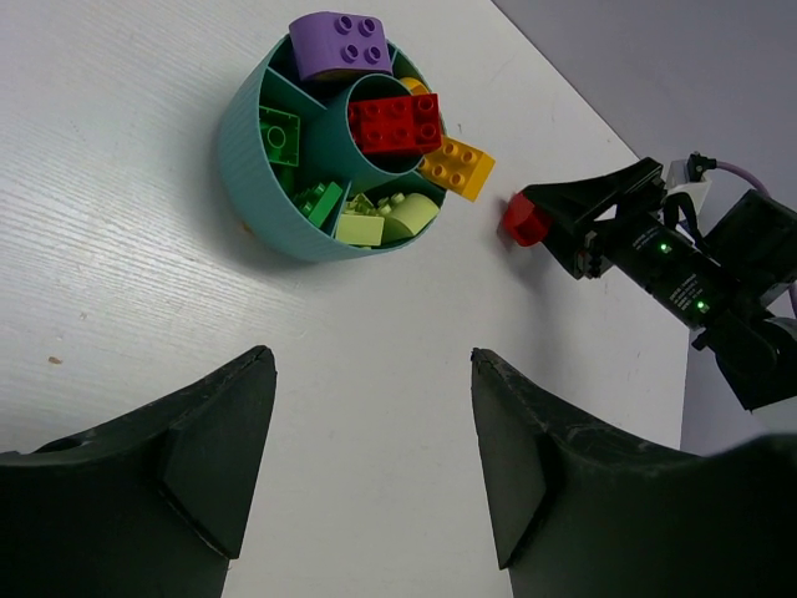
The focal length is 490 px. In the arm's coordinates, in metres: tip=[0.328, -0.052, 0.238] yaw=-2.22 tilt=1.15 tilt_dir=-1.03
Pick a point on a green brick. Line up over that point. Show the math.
Green brick: at (278, 125)
Going straight down, the gripper lands at: (166, 360)
Gap right in the image ~ 0.038 m
Gap up in the image ~ 0.147 m
Image right, in the arm's axes = (cos(yaw), sin(yaw)) = (cos(-2.22), sin(-2.22)) = (-0.605, -0.797)
Image up, in the arm's axes = (-sin(yaw), cos(yaw)) = (0.797, -0.605)
Move = gap right * image right + gap up * image up = 0.038 * (-0.605, -0.797) + 0.147 * (0.797, -0.605) = (0.094, -0.119) m
New position = tip + move = (0.328, -0.052) + (0.094, -0.119) = (0.422, -0.171) m
Length of the move = sqrt(0.094**2 + (-0.119)**2) = 0.152 m
Lined up before the move (within 0.02 m)? 0.152 >= 0.02, so no
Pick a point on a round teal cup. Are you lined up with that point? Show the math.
Round teal cup: at (330, 156)
Going straight down, the gripper lands at: (166, 360)
Gap right in the image ~ 0.061 m
Gap up in the image ~ 0.123 m
Image right, in the arm's axes = (cos(yaw), sin(yaw)) = (cos(-2.22), sin(-2.22)) = (-0.605, -0.797)
Image up, in the arm's axes = (-sin(yaw), cos(yaw)) = (0.797, -0.605)
Move = gap right * image right + gap up * image up = 0.061 * (-0.605, -0.797) + 0.123 * (0.797, -0.605) = (0.061, -0.123) m
New position = tip + move = (0.328, -0.052) + (0.061, -0.123) = (0.389, -0.175) m
Length of the move = sqrt(0.061**2 + (-0.123)**2) = 0.137 m
Lined up (within 0.02 m)? 0.137 >= 0.02, so no
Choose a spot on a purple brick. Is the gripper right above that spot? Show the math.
Purple brick: at (336, 44)
Going straight down, the gripper lands at: (166, 360)
Gap right in the image ~ 0.047 m
Gap up in the image ~ 0.178 m
Image right, in the arm's axes = (cos(yaw), sin(yaw)) = (cos(-2.22), sin(-2.22)) = (-0.605, -0.797)
Image up, in the arm's axes = (-sin(yaw), cos(yaw)) = (0.797, -0.605)
Move = gap right * image right + gap up * image up = 0.047 * (-0.605, -0.797) + 0.178 * (0.797, -0.605) = (0.113, -0.145) m
New position = tip + move = (0.328, -0.052) + (0.113, -0.145) = (0.441, -0.197) m
Length of the move = sqrt(0.113**2 + (-0.145)**2) = 0.184 m
Lined up (within 0.02 m)? 0.184 >= 0.02, so no
